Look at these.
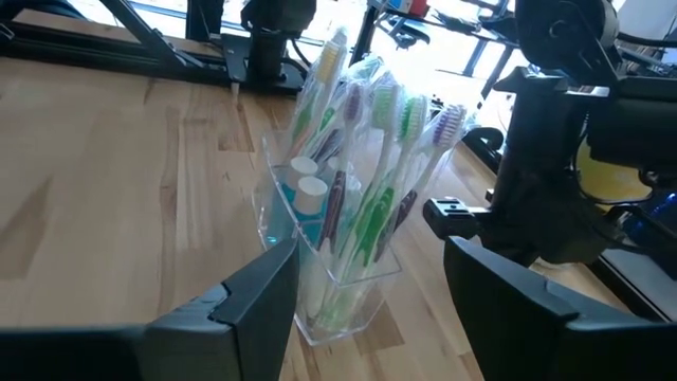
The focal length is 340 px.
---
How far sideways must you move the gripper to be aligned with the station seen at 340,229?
Left 1.4 cm

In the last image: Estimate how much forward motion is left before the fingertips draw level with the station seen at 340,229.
12.4 cm

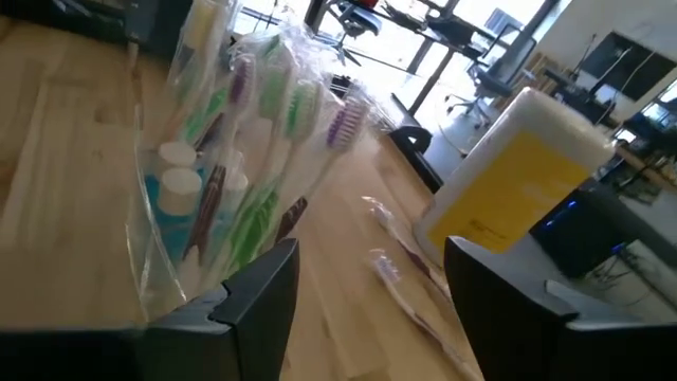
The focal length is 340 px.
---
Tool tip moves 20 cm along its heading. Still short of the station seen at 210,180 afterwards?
No

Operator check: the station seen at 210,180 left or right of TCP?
Left

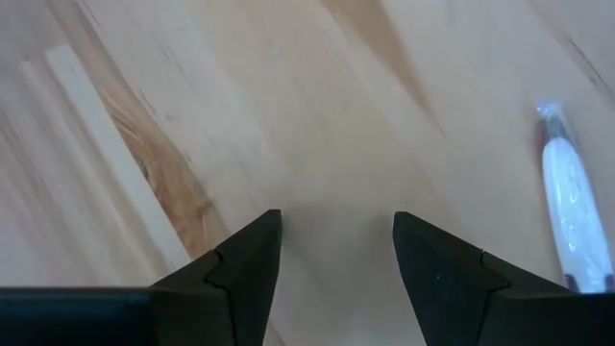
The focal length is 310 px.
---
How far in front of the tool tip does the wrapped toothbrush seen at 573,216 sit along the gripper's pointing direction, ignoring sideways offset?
0.7 cm

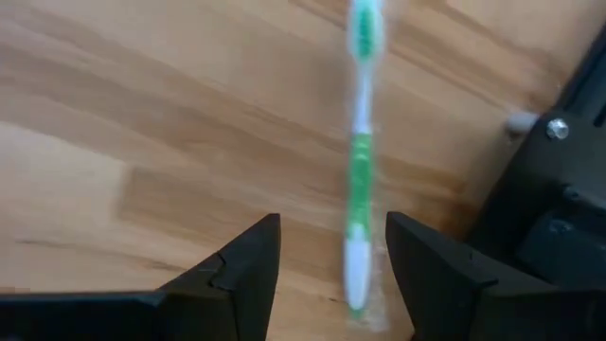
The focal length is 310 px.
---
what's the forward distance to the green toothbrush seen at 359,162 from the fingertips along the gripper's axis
5.6 cm

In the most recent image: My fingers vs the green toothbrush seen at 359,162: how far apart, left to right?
Right 1.6 cm

